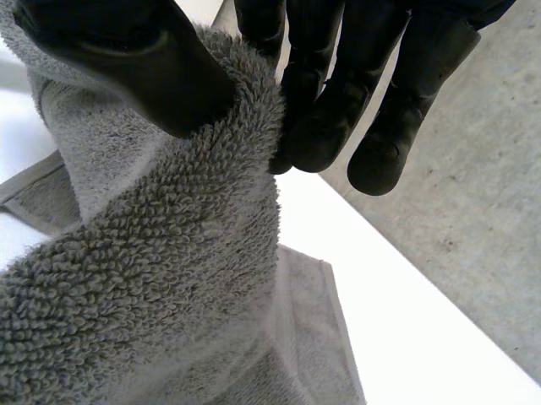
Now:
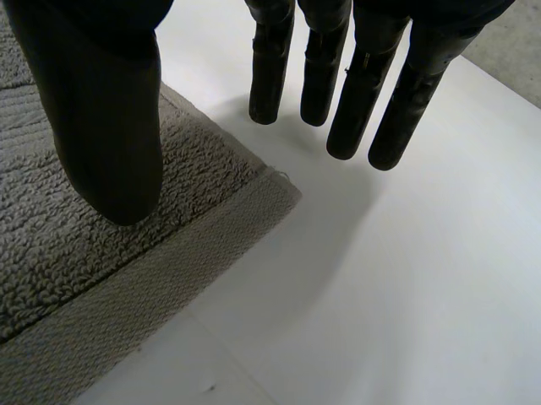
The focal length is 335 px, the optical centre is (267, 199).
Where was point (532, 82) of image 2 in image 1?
[495, 327]
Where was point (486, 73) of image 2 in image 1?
[460, 313]
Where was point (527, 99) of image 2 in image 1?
[492, 339]
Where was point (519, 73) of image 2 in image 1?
[485, 318]
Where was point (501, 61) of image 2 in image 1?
[471, 304]
